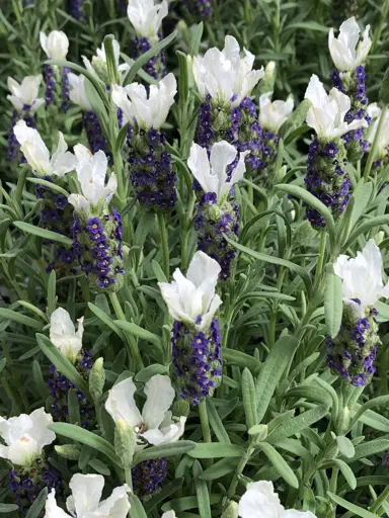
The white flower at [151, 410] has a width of 2.7 cm.
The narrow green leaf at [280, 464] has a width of 0.4 cm.
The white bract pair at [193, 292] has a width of 2.2 cm.
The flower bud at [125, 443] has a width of 0.6 cm.
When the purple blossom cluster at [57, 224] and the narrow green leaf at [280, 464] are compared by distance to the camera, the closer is the narrow green leaf.
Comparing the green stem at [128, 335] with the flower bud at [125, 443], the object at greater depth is the green stem.
